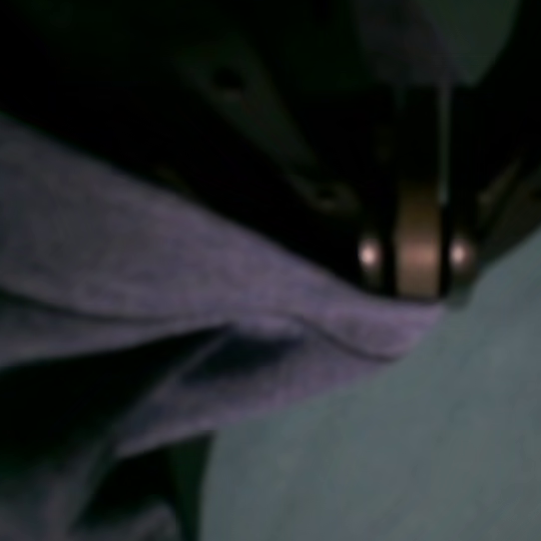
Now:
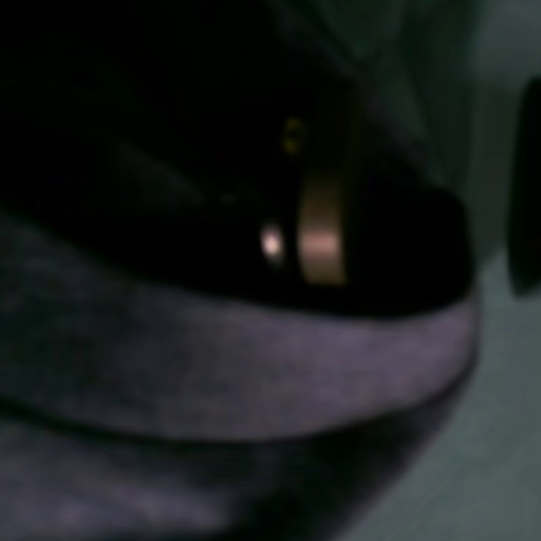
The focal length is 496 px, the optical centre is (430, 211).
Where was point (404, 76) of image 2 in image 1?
out of view
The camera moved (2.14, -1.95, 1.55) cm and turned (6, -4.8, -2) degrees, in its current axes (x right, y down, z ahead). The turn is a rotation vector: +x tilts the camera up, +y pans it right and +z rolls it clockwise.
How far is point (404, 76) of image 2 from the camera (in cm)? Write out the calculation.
Match in image 1: out of view, so can't triangulate
Estimated depth ≈ 14.2 cm
